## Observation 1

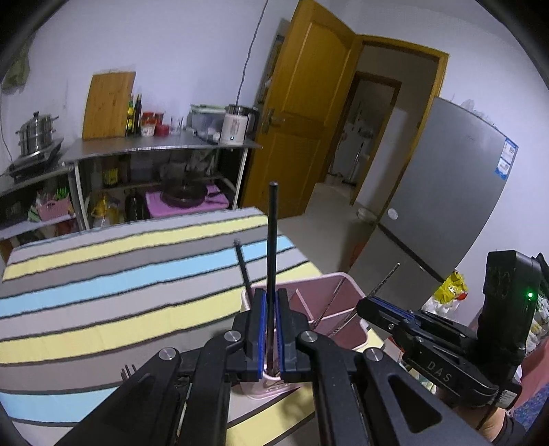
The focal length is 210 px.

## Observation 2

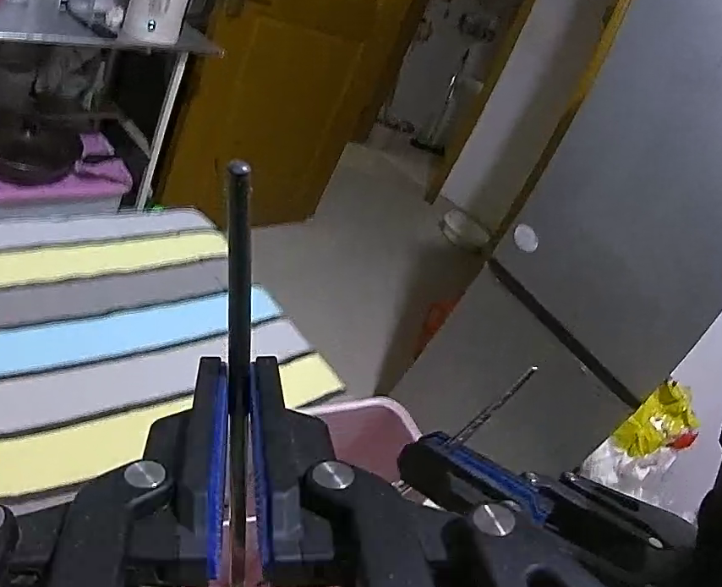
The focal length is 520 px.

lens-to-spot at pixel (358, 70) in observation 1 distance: 84.2 inches
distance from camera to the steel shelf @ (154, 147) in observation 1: 34.1 inches
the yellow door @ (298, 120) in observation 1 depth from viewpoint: 55.1 inches
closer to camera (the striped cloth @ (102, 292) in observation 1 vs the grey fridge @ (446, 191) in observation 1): the striped cloth
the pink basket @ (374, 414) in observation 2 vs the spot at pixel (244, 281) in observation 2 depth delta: 8.0 inches
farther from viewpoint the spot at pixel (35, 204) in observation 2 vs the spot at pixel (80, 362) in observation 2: the spot at pixel (35, 204) in observation 2
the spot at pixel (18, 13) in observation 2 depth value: 34.7 inches
